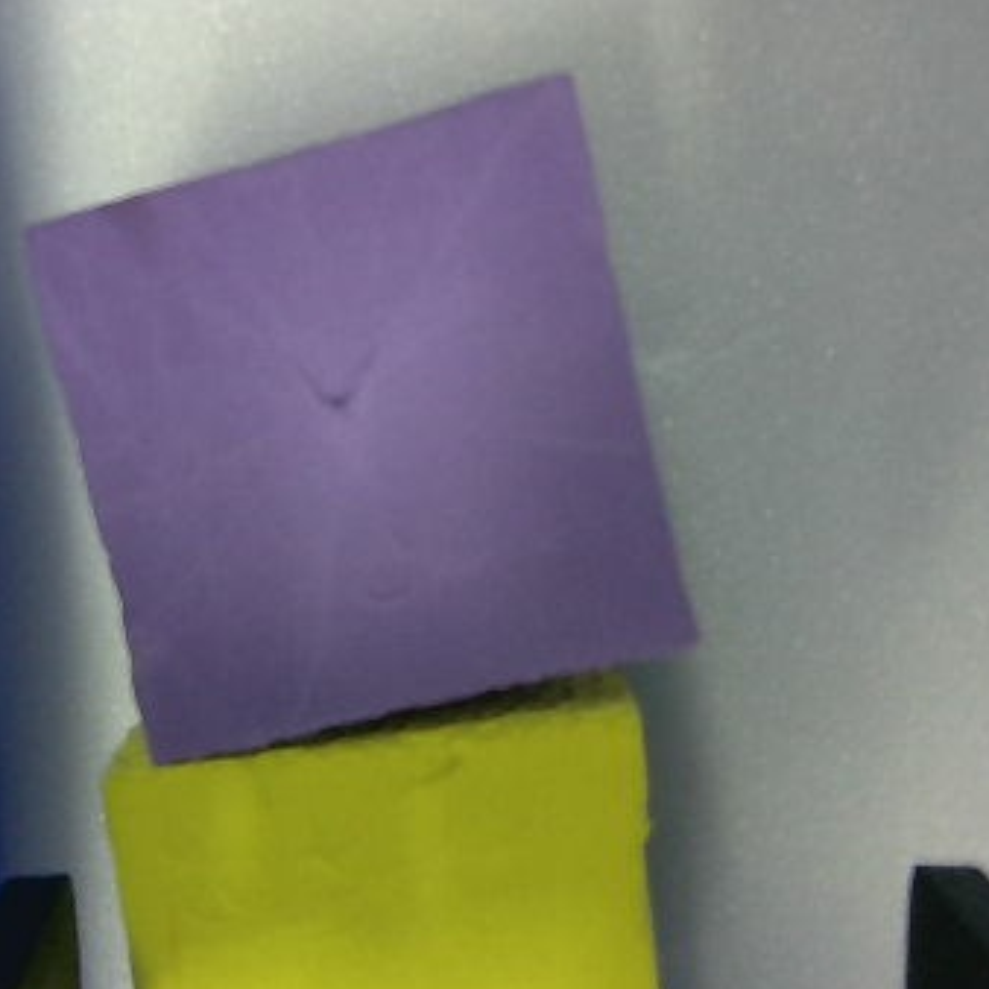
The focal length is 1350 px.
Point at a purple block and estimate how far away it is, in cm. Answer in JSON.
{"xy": [355, 446], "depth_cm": 14.0}
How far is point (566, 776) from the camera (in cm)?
14.2
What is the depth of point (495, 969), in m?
0.145
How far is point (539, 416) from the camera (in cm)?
13.8
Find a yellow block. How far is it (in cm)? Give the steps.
Location: (399, 911)
Edge pixels: (131, 945), (649, 894)
Span in pixels = √((649 − 131)² + (945 − 894)²) = 521 px
Physical span ≈ 5.6 cm
Depth = focal length × physical span / span in pixels = 1350 × 5.6 / 521 = 14.5 cm
